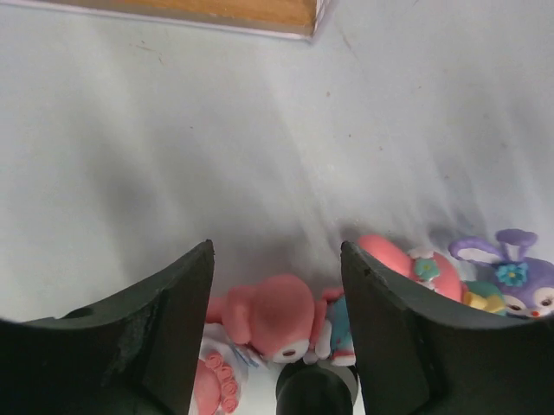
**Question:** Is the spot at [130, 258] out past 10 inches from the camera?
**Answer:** no

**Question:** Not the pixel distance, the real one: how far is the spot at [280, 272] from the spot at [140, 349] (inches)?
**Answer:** about 4.4 inches

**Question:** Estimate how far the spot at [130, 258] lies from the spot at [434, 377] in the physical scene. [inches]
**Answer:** about 5.8 inches

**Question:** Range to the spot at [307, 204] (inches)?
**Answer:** about 7.0 inches

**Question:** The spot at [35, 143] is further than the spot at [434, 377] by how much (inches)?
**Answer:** about 3.8 inches

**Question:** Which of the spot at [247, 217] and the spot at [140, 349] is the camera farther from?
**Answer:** the spot at [247, 217]

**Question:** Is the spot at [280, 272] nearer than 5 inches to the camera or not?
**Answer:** no

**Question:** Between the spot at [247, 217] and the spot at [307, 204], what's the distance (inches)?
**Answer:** about 1.3 inches

